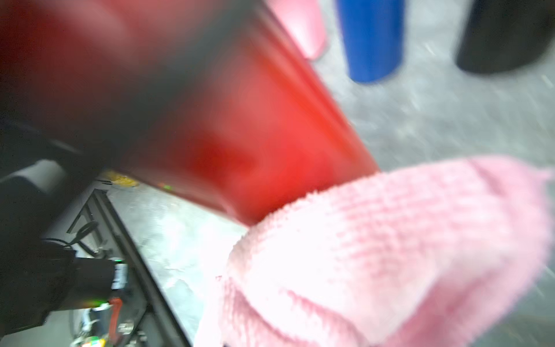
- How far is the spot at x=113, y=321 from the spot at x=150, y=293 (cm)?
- 6.8 cm
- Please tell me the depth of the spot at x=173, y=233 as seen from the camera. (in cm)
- 31.0 cm
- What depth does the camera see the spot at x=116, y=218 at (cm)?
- 42.0 cm
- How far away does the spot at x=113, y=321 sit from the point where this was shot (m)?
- 0.282 m
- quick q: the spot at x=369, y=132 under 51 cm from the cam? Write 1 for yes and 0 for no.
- 1
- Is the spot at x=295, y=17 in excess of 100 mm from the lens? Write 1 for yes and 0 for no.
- 1
